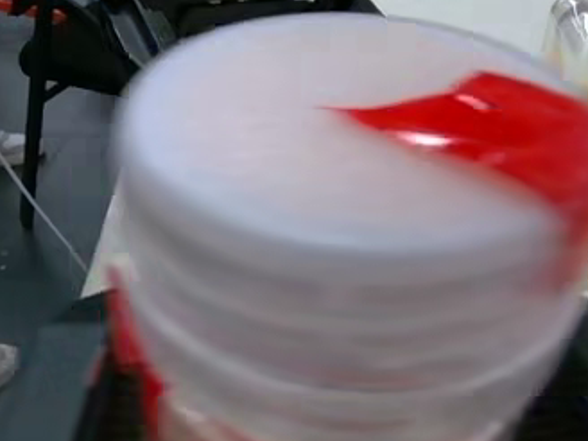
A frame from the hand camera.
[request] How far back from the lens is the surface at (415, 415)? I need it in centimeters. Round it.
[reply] About 6 cm
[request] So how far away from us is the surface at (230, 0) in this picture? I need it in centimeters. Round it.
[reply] About 25 cm
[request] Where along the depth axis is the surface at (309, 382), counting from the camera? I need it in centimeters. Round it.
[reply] About 6 cm
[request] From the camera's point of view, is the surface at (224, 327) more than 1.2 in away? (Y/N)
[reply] Y
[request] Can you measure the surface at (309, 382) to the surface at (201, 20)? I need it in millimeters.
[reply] About 196 mm
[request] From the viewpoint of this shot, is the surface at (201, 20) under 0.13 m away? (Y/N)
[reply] N
